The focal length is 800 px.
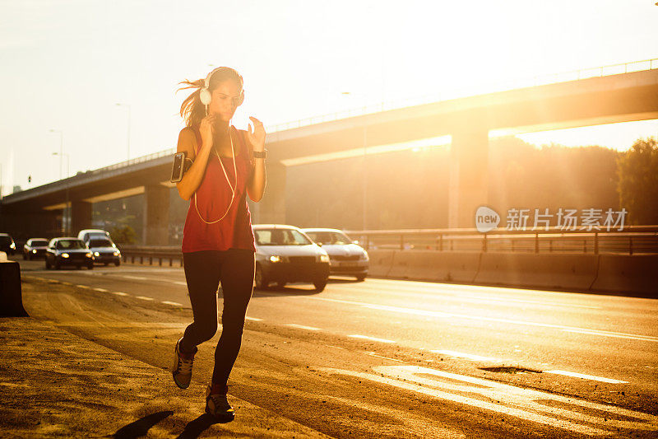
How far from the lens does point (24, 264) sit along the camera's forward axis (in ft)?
135

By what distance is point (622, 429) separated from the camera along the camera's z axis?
4.71 meters

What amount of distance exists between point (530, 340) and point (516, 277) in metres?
12.5

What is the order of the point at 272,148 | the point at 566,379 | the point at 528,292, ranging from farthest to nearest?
the point at 272,148
the point at 528,292
the point at 566,379

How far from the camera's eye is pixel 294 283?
70.4ft

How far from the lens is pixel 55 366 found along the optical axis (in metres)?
5.82

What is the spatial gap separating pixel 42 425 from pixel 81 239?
36555mm

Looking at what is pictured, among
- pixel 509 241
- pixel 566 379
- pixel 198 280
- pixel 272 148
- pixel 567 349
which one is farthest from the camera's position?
pixel 272 148

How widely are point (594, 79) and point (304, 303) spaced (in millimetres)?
31235

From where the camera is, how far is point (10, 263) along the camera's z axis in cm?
1004

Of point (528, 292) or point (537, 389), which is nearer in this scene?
point (537, 389)

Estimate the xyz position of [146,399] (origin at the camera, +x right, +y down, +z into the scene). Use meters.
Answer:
(-1.09, 1.07, 4.76)

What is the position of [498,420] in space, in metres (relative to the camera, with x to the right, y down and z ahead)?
(1.03, 1.22, 4.85)

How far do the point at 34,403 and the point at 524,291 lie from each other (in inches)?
616

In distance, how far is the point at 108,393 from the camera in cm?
488

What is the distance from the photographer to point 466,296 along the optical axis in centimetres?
1647

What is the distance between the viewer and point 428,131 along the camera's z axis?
177ft

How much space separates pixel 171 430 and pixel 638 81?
39570mm

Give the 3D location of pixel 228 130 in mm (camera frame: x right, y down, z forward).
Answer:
(-572, -505, 4535)

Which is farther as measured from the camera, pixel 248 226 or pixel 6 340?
pixel 6 340

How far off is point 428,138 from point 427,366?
5032 centimetres

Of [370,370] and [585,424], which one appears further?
[370,370]

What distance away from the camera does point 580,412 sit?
5188 mm
